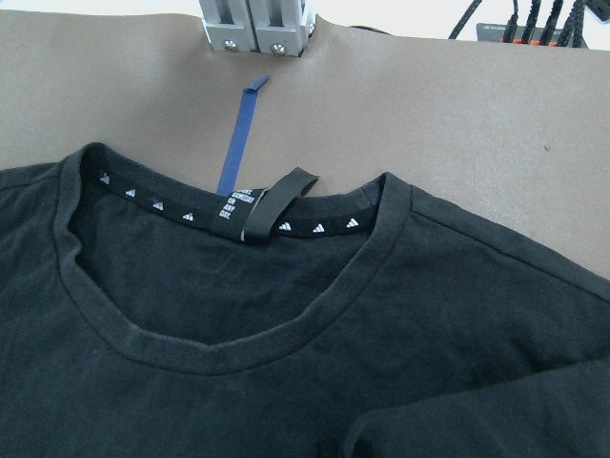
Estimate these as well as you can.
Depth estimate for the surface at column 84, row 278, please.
Roughly 241 mm.
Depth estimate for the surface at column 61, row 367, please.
Roughly 227 mm.
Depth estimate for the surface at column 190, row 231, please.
Roughly 254 mm.
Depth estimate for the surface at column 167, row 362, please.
Roughly 223 mm.
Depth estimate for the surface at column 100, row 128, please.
Roughly 290 mm.
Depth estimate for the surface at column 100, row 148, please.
Roughly 270 mm.
